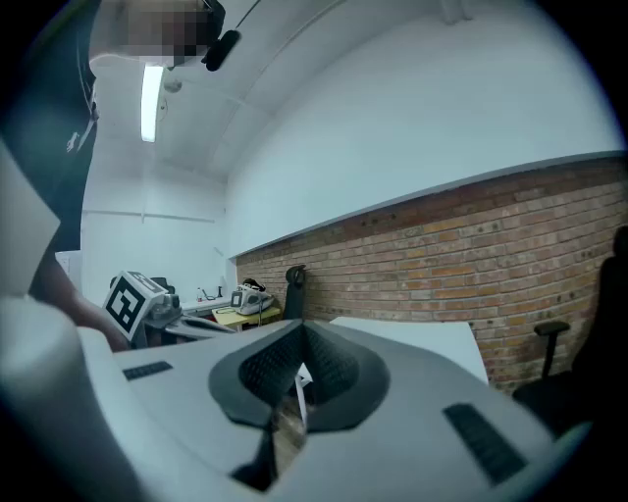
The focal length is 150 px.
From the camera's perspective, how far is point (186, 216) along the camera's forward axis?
199.3cm

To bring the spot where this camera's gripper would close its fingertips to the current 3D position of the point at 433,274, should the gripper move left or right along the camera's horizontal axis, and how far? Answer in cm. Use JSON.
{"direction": "right", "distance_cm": 65.9}

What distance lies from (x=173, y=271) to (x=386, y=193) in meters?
2.712

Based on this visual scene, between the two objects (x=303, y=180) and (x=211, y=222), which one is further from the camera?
(x=211, y=222)

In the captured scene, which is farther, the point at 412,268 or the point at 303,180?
the point at 303,180

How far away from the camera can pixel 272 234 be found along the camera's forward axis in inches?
55.44

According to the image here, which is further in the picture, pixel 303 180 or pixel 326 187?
pixel 303 180

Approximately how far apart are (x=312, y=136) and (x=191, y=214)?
88.72 inches

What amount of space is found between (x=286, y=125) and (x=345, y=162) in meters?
1.062

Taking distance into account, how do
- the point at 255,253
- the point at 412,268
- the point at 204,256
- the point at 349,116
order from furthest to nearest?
the point at 204,256 → the point at 255,253 → the point at 349,116 → the point at 412,268

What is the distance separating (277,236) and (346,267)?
0.699 metres

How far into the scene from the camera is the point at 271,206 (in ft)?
4.732

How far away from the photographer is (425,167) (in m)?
0.567

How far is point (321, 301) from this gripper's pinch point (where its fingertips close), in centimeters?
111.6

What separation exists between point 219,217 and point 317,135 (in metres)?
2.213

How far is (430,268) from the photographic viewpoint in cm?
66.4

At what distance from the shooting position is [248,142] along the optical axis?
1933 mm

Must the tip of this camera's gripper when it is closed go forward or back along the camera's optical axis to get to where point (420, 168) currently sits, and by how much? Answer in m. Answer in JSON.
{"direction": "forward", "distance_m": 0.477}

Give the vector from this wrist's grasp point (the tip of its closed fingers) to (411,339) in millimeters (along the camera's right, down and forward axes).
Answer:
(468, 359, 431)

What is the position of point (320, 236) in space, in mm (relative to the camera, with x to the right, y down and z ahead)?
(79, -105, 1192)

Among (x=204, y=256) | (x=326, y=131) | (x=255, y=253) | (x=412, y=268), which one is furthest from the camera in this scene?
(x=204, y=256)

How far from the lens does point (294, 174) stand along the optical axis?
3.985 feet

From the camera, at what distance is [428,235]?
0.677 meters

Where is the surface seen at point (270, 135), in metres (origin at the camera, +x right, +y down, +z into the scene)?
(-0.505, -1.438, 1.564)

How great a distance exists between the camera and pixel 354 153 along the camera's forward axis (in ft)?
2.733

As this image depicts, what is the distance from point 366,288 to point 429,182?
0.703 m

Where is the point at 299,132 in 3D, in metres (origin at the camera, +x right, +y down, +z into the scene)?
(-0.102, -1.116, 1.197)
